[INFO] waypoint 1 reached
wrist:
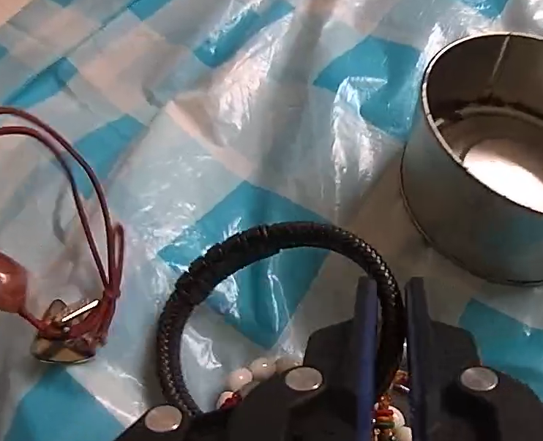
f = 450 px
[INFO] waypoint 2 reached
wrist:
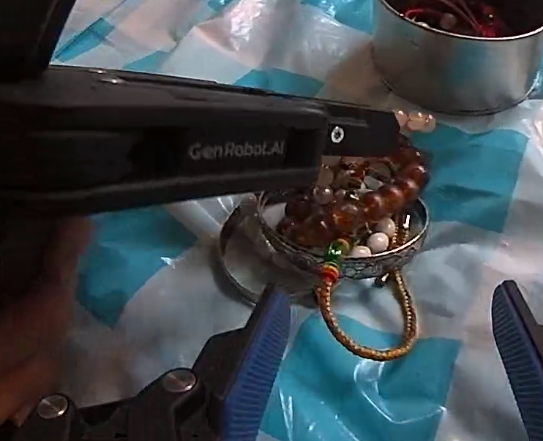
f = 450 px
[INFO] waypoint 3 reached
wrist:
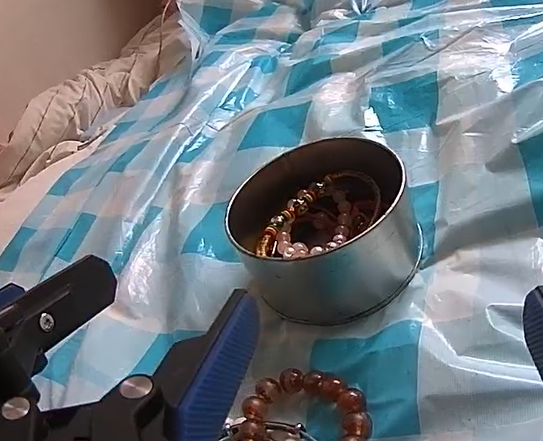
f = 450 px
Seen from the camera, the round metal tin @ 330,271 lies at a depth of 20.3 cm.
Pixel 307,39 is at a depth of 57.2 cm.
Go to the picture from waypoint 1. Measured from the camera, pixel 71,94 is 26.4 cm away.
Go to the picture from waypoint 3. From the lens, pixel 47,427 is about 8.2 cm away.
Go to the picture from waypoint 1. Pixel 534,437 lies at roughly 5.7 cm from the camera.
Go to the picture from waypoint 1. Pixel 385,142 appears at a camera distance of 19.7 cm.
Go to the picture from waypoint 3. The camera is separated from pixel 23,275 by 39.0 cm.
